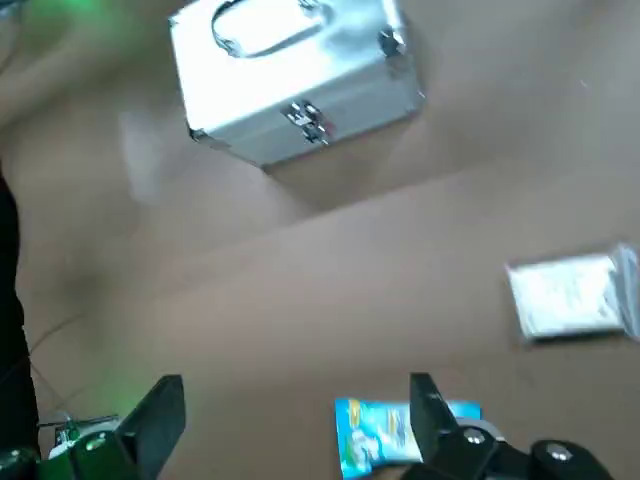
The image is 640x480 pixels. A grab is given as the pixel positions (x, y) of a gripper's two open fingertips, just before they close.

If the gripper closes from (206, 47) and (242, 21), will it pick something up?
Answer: Yes

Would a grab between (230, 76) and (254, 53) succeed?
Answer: No

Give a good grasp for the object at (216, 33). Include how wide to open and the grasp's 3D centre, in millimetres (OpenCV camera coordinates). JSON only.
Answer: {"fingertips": [[211, 46], [235, 23]], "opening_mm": 36, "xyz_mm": [-105, -221, 411]}

